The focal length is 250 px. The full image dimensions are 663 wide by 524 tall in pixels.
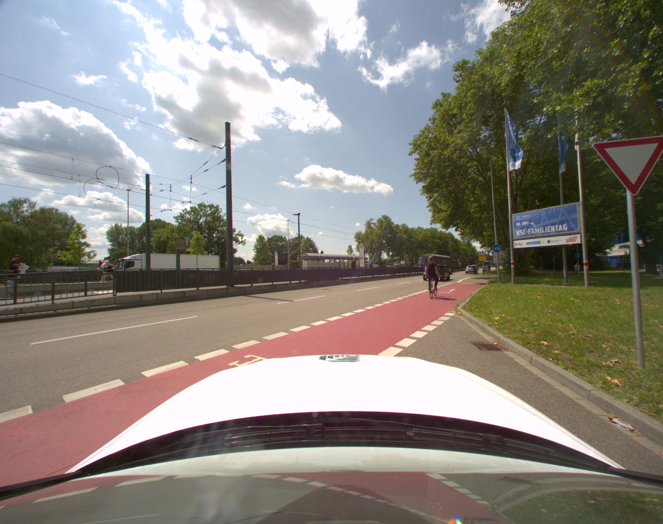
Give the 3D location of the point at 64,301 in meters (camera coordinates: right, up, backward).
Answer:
(-8.80, -1.32, -8.03)

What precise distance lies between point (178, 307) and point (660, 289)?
1956cm

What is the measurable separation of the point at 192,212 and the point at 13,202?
85.8ft

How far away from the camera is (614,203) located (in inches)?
1145

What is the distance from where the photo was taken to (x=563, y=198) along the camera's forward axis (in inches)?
873

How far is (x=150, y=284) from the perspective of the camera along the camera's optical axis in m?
9.67

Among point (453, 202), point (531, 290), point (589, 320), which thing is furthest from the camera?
point (453, 202)

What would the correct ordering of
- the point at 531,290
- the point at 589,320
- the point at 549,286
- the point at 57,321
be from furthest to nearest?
1. the point at 549,286
2. the point at 531,290
3. the point at 57,321
4. the point at 589,320

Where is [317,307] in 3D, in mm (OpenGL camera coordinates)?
(-668, -1622, -8770)

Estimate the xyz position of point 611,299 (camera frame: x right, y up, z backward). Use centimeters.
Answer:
(846, -119, -762)

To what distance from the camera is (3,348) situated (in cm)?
455

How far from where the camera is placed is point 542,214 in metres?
14.0

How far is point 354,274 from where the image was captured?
72.3ft

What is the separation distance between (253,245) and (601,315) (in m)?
51.1

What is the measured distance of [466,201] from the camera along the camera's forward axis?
29.6 meters

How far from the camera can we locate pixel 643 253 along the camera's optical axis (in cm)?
3302

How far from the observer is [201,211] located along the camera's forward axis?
52384 mm

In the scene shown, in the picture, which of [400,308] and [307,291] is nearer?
[400,308]

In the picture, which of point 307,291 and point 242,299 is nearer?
point 242,299

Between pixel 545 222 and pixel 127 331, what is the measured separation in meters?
18.8

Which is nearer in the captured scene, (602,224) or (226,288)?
(226,288)

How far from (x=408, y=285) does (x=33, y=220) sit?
6469 centimetres

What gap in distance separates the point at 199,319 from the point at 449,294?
35.0ft
